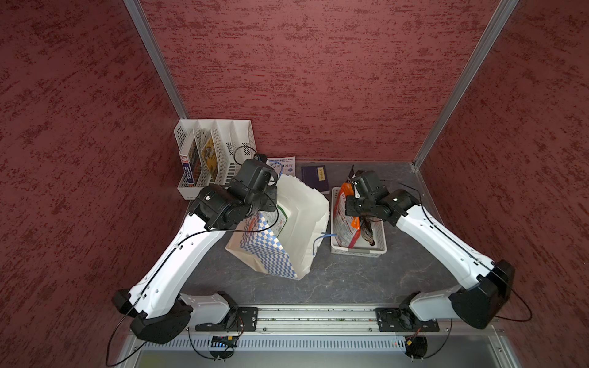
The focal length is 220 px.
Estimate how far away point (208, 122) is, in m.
1.033
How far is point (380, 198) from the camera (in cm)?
58.0
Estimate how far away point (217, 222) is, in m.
0.391
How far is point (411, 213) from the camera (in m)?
0.506
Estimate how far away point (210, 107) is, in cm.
101.5
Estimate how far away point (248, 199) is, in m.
0.453
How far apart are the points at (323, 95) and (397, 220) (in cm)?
65.7
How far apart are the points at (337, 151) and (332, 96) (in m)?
0.336
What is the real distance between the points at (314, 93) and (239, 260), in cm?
73.6
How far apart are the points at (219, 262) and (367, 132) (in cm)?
90.2
